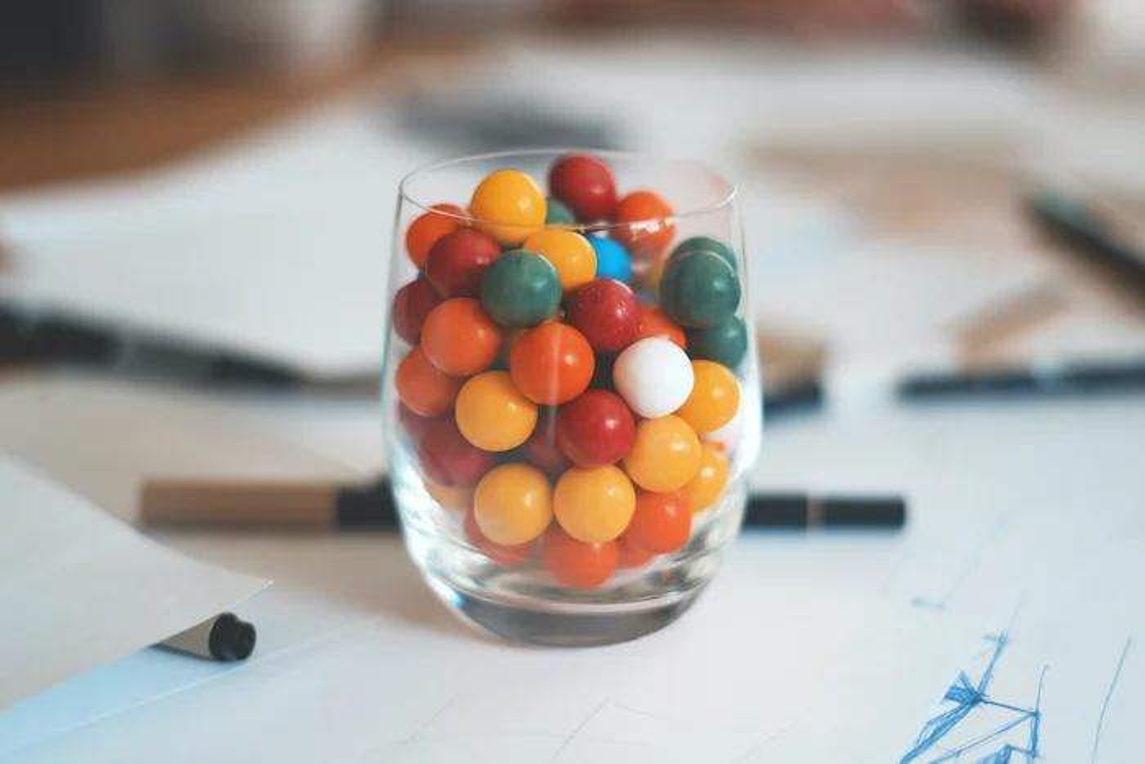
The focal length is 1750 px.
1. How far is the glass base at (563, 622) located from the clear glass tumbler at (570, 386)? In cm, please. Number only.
5.6
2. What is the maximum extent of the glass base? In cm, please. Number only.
5.4
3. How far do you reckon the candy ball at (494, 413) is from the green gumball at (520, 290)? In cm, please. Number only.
2.6
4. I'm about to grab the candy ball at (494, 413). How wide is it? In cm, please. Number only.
1.6
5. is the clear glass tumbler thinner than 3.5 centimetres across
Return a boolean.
False
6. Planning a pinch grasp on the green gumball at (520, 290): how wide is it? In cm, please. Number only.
1.6
